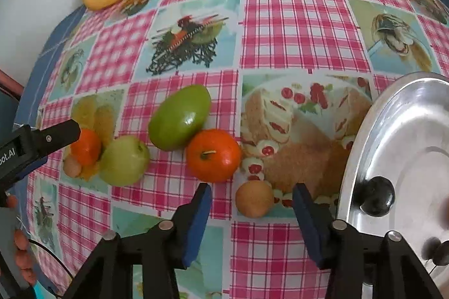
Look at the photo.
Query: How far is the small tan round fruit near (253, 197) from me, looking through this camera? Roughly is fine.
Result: I'd estimate 12 cm.
